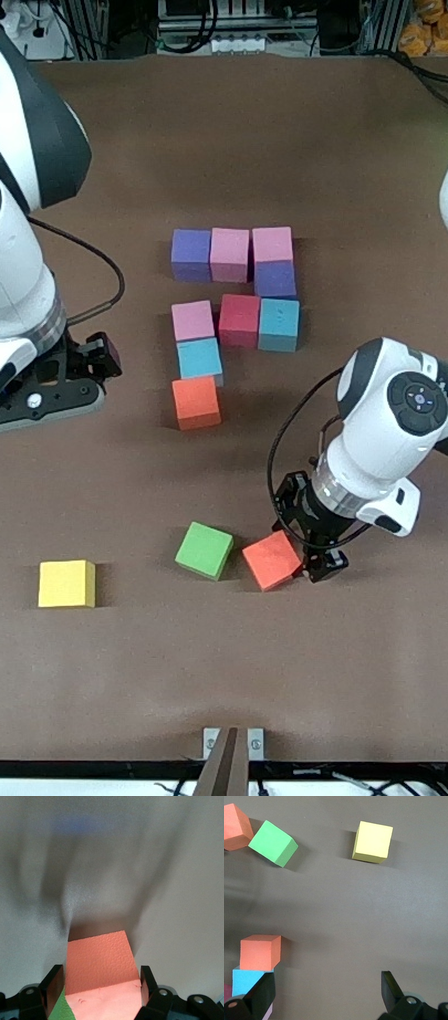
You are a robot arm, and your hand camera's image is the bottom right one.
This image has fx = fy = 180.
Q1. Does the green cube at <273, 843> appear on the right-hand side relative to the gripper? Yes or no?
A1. No.

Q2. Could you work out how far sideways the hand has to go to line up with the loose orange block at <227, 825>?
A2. Left 19.8 centimeters.

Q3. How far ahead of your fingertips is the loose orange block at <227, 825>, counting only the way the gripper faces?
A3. About 19.6 centimeters.

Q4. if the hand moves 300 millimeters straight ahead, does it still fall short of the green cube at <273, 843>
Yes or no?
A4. No.

